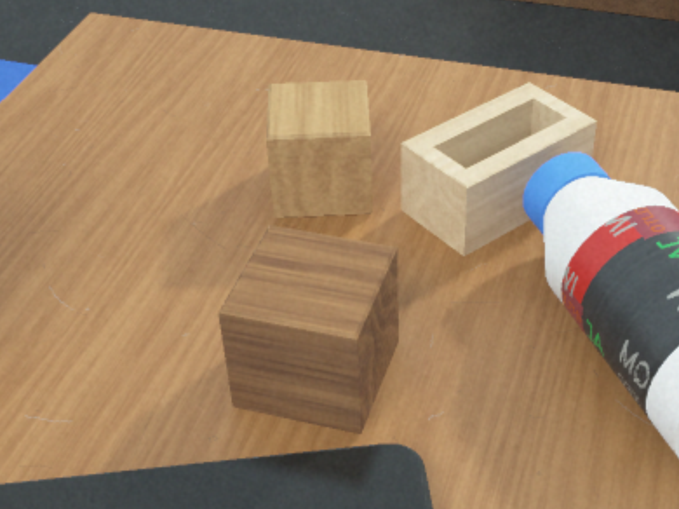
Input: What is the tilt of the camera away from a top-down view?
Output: around 50°
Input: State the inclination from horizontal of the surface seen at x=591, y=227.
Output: around 37°
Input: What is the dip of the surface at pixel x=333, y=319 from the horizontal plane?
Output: around 0°
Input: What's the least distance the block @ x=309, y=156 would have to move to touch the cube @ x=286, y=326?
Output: around 56 millimeters
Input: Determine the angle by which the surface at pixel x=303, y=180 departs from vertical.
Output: around 0°
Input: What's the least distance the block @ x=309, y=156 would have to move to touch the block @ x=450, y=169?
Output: around 11 millimeters
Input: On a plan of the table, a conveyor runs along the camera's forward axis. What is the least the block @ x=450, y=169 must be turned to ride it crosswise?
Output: around 37°
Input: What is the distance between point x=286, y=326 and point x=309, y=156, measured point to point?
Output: around 103 millimeters
